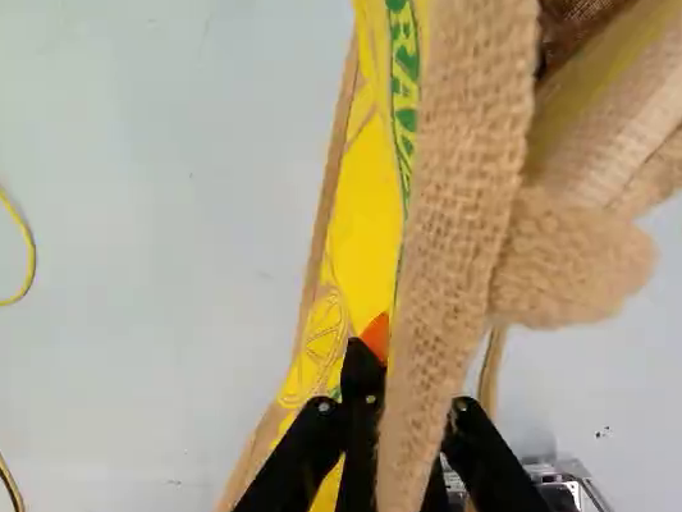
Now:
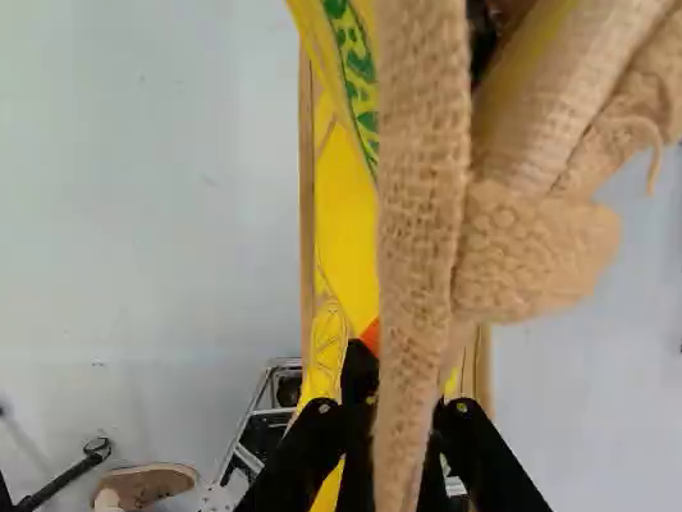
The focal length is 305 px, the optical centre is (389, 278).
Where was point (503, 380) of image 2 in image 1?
[679, 492]
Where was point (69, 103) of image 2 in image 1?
[127, 215]
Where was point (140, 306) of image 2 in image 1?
[211, 418]
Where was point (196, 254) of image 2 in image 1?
[261, 356]
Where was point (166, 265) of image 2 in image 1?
[233, 371]
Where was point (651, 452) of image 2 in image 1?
out of view
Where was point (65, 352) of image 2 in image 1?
[147, 469]
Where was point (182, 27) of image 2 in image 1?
[223, 114]
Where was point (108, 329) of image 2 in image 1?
[183, 444]
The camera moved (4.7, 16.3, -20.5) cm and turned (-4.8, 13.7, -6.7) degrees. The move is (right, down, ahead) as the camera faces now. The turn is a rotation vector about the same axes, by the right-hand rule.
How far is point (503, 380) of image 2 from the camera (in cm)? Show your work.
Match in image 1: (679, 492)
Lens distortion: too large to triangulate
Depth by eye ≈ 115.5 cm
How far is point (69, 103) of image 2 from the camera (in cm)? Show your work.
Match in image 1: (127, 215)
Lens distortion: too large to triangulate
Depth by eye ≈ 78.0 cm
